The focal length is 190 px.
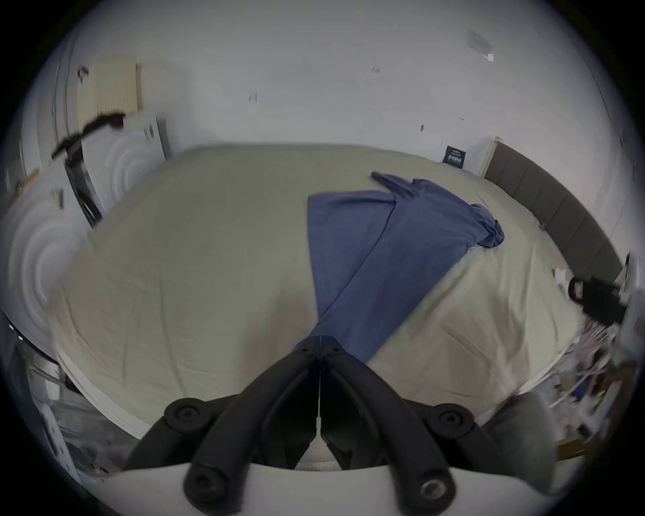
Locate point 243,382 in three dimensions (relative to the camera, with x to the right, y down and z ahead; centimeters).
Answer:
(-8.9, 13.8, 17.2)

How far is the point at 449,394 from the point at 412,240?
0.915 feet

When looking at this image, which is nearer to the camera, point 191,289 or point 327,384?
point 327,384

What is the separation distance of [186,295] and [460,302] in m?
0.440

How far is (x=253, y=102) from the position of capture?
75.5 cm

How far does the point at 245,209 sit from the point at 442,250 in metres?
0.415

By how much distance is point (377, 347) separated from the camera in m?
0.214

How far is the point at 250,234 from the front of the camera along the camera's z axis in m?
0.323

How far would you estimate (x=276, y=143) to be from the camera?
0.761 meters

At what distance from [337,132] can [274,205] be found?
0.805m

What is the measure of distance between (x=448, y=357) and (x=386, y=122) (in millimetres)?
1129

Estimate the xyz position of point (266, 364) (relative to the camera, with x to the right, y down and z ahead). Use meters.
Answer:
(-0.064, 0.120, 0.190)

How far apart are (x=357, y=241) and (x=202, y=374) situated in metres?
0.311

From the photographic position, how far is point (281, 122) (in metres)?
0.854

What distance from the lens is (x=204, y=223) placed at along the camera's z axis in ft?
1.098

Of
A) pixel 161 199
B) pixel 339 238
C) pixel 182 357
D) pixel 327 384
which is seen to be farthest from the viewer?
pixel 161 199

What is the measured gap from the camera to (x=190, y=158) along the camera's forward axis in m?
0.601

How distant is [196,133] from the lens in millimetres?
828

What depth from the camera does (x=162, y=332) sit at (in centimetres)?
18.7

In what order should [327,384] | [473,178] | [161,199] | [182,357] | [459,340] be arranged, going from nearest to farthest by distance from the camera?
[327,384], [182,357], [459,340], [161,199], [473,178]

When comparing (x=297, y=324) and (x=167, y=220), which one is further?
(x=167, y=220)

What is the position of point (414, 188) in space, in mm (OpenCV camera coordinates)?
(252, -193, 464)
